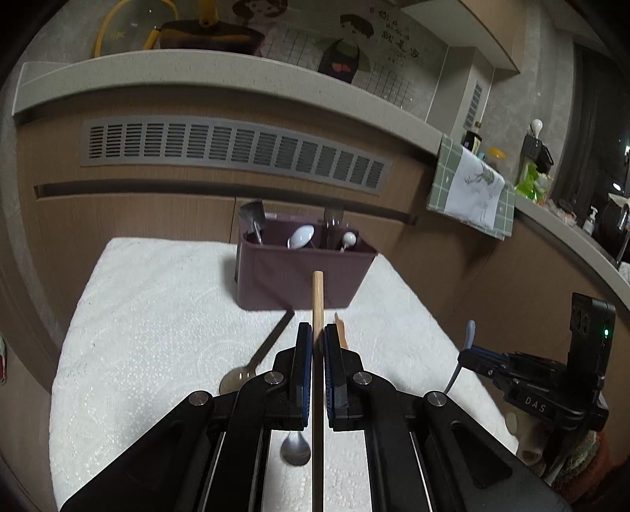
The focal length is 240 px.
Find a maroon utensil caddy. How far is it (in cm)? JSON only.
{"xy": [274, 274], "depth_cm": 29.3}
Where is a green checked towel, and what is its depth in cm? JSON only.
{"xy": [475, 201], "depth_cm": 58.0}
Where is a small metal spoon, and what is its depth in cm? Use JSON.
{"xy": [294, 450], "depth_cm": 18.1}
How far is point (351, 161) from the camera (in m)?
0.424
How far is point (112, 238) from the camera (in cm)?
33.0
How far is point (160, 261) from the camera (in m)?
0.331
